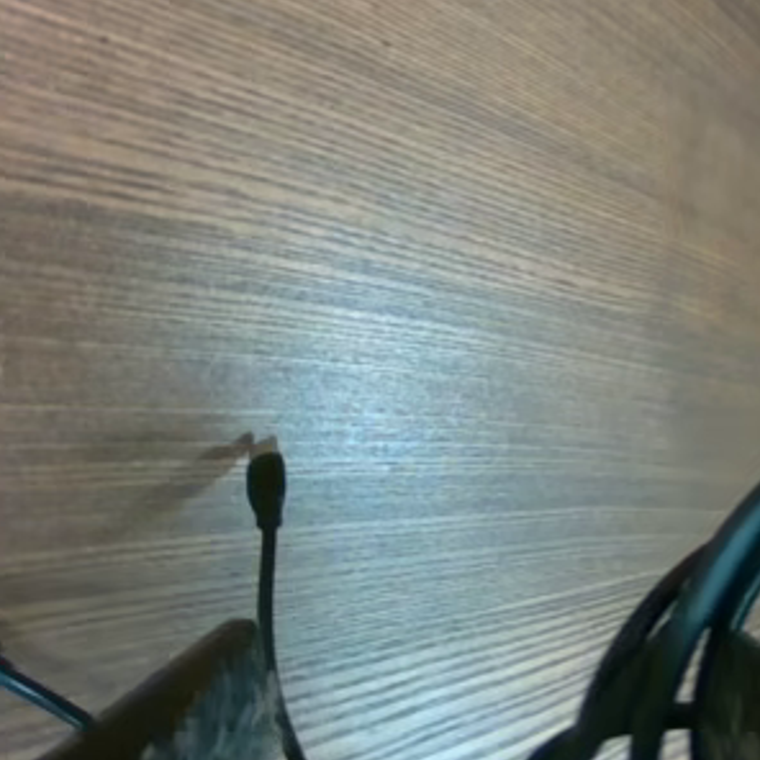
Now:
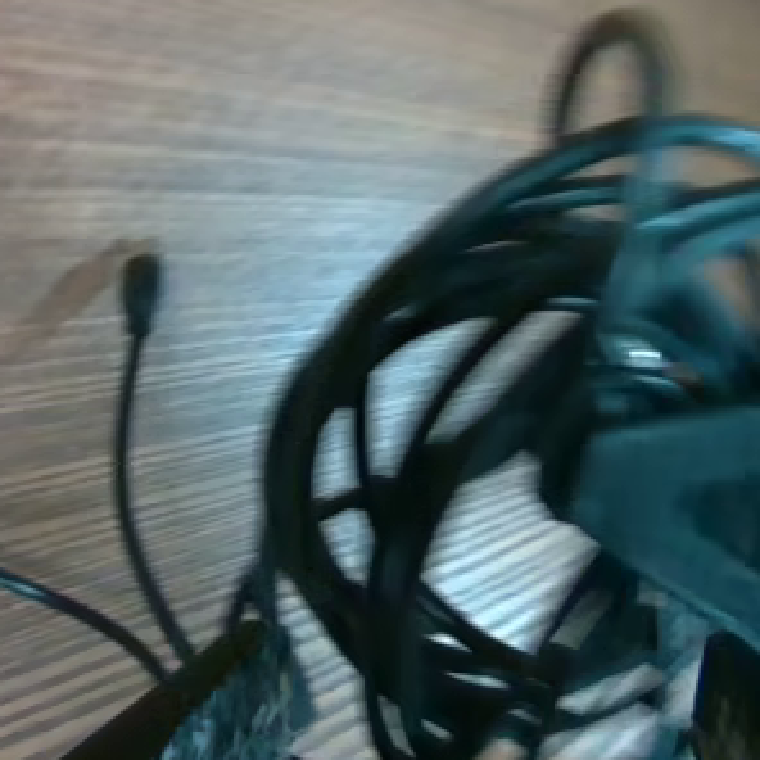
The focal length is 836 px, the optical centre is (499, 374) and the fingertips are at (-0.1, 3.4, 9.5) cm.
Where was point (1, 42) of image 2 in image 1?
[220, 165]
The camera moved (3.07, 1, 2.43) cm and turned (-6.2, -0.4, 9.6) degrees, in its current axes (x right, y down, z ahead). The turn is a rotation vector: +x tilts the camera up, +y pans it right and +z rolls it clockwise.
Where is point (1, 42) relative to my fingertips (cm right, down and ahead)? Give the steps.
Match in image 1: (220, 165)
Lens distortion: small
Without the rotation = (220, 165) rotated by (6.2, 0.4, -9.6) degrees = (179, 118)
Disparity in x = 179 - 1 = 178 px
Pixels from centre = 179 - 499 = -320 px
Depth = (focal length × move right - pixels from centre × move ahead) / disparity = (836 × 3.07 - (-320) × 2.43) / 178 = (2566.52 - (-777.6)) / 178 = 3344.12 / 178 = 18.8 cm
Right of the camera ≈ -11.4 cm
Down from the camera ≈ -7.6 cm
From the fingertips = (right, down, depth) - fingertips = (-11.4, -7.6, 18.8) - (-0.1, 3.4, 9.5) = (-11.3, -11.0, 9.3) cm
Would closing now pinch that exact spot? no
